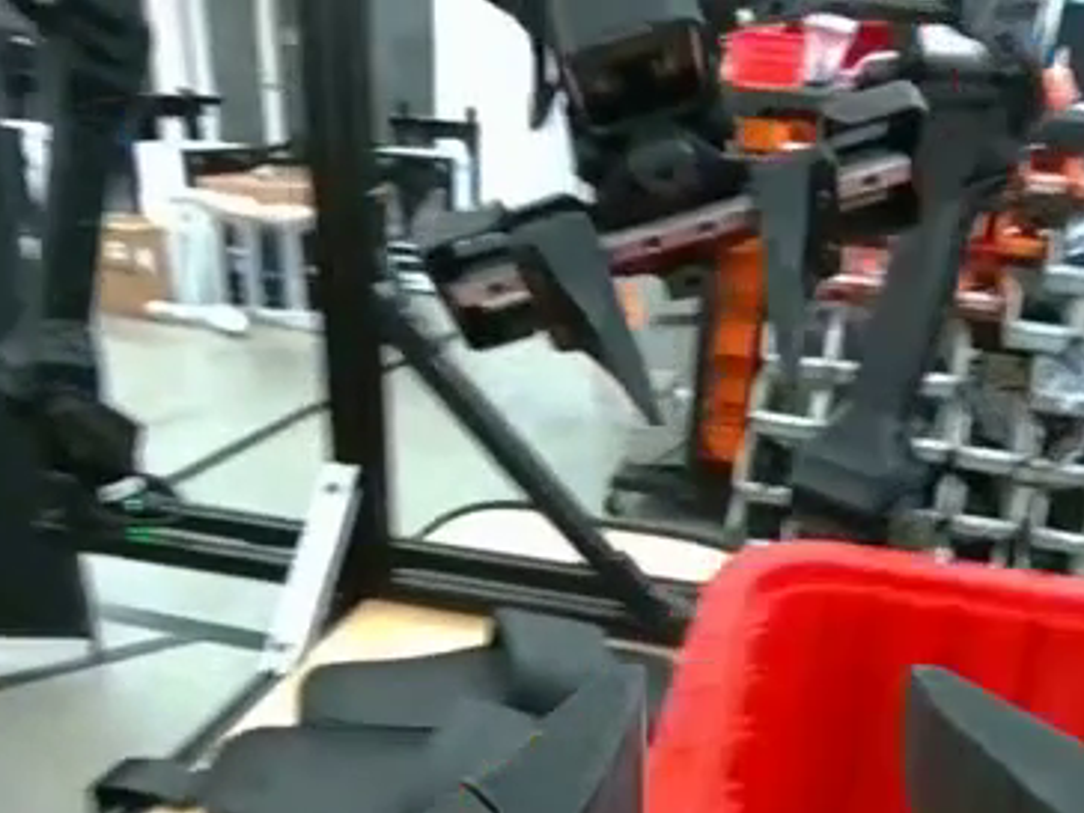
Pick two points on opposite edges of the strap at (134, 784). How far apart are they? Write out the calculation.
Physical span ≈ 5.5 cm
Edges: (92, 788), (199, 780)
Span in the image = √((199 − 92)² + (788 − 780)²) = 107 px
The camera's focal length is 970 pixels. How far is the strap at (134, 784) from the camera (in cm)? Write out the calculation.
Depth = focal length × physical span ÷ span in the image = 970 × 5.5 ÷ 107 = 49.9 cm
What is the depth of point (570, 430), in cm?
341.9
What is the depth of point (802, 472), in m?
0.655
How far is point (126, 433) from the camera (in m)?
0.749
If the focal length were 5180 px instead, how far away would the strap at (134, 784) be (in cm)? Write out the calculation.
Depth = focal length × physical span ÷ span in the image = 5180 × 5.5 ÷ 107 = 266.3 cm
